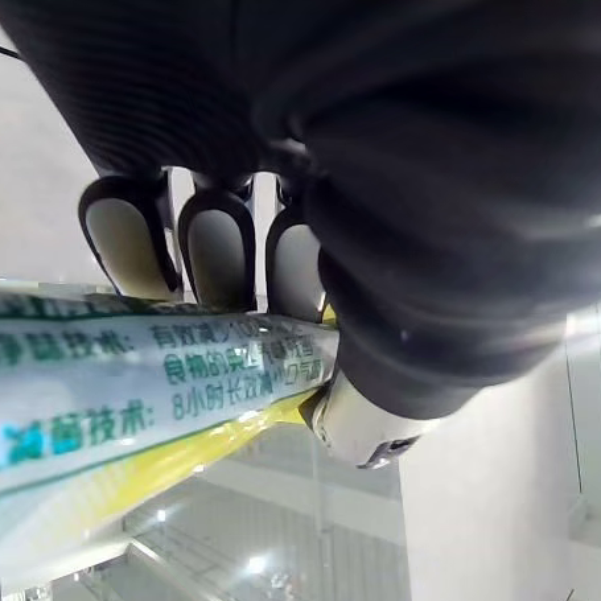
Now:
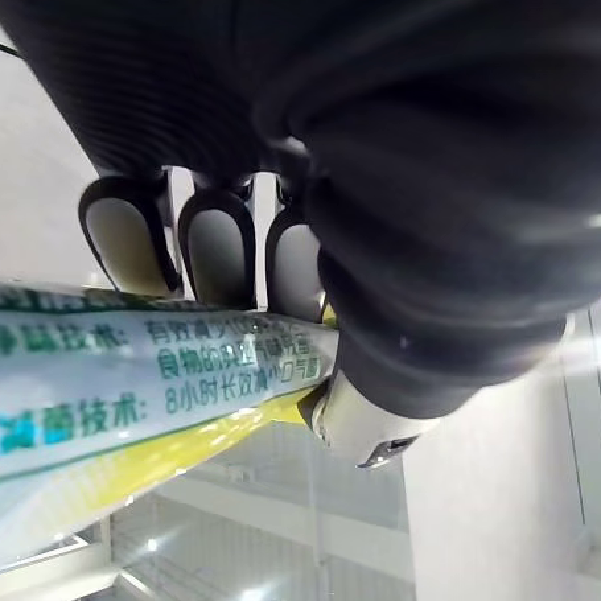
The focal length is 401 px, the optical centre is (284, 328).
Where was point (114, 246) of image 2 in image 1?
on the gripper
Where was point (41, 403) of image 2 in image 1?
moved
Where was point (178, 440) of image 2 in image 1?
on the gripper
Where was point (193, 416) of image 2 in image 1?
on the gripper
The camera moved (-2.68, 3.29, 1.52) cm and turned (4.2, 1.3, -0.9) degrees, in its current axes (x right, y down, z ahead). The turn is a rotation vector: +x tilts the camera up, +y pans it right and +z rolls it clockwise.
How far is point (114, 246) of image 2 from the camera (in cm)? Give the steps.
Match in image 1: it moves with the camera, so can't triangulate
Depth ≈ 9.7 cm
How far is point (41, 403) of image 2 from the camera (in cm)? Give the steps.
Match in image 1: it moved, so can't triangulate
Depth ≈ 5.0 cm
